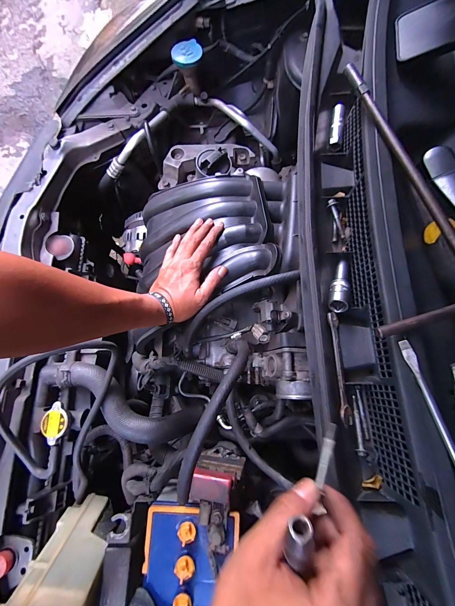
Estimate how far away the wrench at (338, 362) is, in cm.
28.3
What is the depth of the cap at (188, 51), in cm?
53.2
